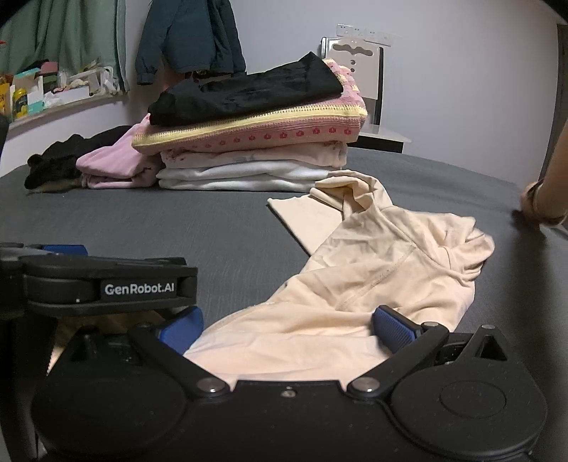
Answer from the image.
- Let me know the depth of the surface at (203, 133). Use a full sentence.
- The image puts the surface at (203, 133) at a depth of 0.243 m.
- Range to the surface at (149, 50)? Use a full sentence.
- The surface at (149, 50) lies at roughly 0.750 m from the camera.
- How much distance separates the camera from the surface at (73, 171)? Use a full sentence.
- The surface at (73, 171) appears at a camera distance of 0.276 m.
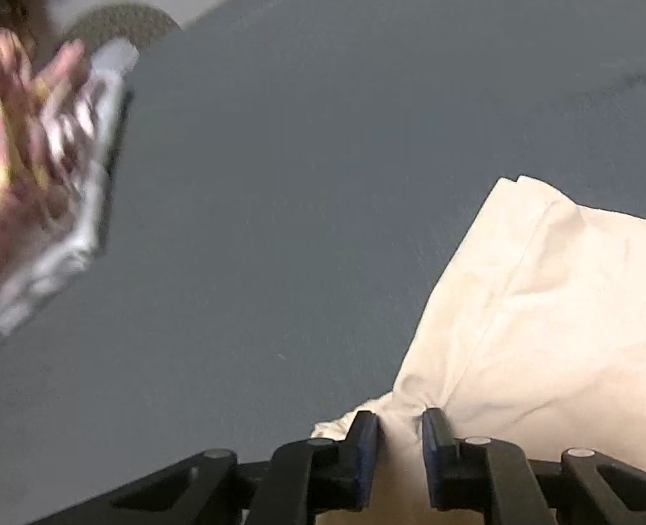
- Let me know the depth of the surface at (367, 317). Use a full sentence.
- The image puts the surface at (367, 317) at a depth of 0.184 m.
- Range to the surface at (407, 32)? Use a full sentence.
- The surface at (407, 32) lies at roughly 0.252 m from the camera.
- How much distance separates the camera from the surface at (461, 257)? Use a full sentence.
- The surface at (461, 257) appears at a camera distance of 0.168 m.
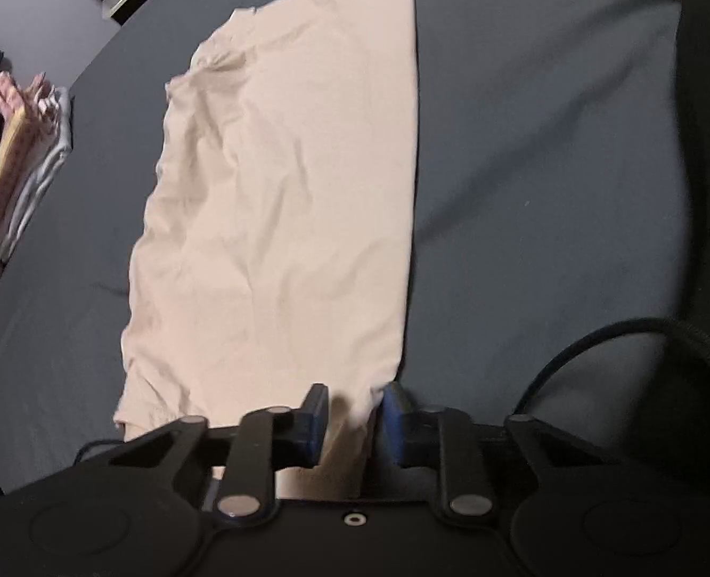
- Let me know the depth of the surface at (151, 210). Use a full sentence.
- The image puts the surface at (151, 210) at a depth of 0.235 m.
- Range to the surface at (460, 290)? Use a full sentence.
- The surface at (460, 290) lies at roughly 0.156 m from the camera.
- How much distance separates the camera from the surface at (155, 387)? Use a full sentence.
- The surface at (155, 387) appears at a camera distance of 0.201 m.
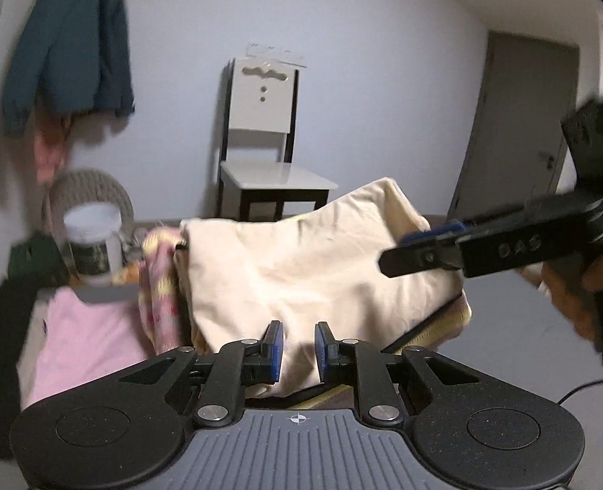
- Let me know the depth of the surface at (450, 205). Use a full sentence.
- The image puts the surface at (450, 205) at a depth of 2.326 m.
- Range to the surface at (243, 96)? Use a full sentence.
- The surface at (243, 96) lies at roughly 1.167 m from the camera.
- How much distance separates the camera from the surface at (382, 132)? Use a full sentence.
- The surface at (382, 132) appears at a camera distance of 1.689 m.
